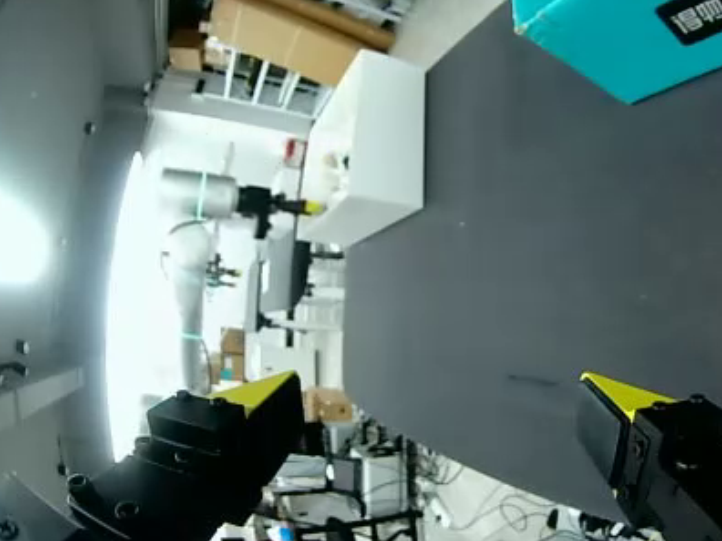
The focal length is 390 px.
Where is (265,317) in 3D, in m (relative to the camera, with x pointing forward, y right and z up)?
(3.048, -0.781, -0.383)

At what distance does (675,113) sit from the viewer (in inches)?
9.26

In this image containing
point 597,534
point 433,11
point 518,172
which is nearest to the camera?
point 518,172

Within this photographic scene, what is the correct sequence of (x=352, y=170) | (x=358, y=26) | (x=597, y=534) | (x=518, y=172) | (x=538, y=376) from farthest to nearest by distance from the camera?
(x=358, y=26) → (x=597, y=534) → (x=352, y=170) → (x=518, y=172) → (x=538, y=376)

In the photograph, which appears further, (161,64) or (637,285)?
(161,64)

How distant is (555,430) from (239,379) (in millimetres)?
4356

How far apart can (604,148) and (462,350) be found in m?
0.33

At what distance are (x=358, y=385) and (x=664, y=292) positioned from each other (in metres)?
0.72

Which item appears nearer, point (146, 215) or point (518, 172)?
point (518, 172)

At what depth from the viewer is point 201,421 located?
0.244ft

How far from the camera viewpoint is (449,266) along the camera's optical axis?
566 mm

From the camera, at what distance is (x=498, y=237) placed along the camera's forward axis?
0.47 meters

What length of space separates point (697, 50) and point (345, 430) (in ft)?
8.37

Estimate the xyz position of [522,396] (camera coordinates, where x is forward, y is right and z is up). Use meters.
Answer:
(0.399, 0.179, -0.149)

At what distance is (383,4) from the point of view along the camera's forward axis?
2.95 m

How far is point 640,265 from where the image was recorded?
273mm

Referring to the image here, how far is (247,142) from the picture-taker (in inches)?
191.72

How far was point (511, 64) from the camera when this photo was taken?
0.46m

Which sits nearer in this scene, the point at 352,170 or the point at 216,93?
the point at 352,170

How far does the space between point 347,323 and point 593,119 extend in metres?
0.76

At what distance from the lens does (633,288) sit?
0.917 ft

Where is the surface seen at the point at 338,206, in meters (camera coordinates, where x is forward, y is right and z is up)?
(0.669, -0.041, 0.110)

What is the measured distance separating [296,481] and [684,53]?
266.5 cm
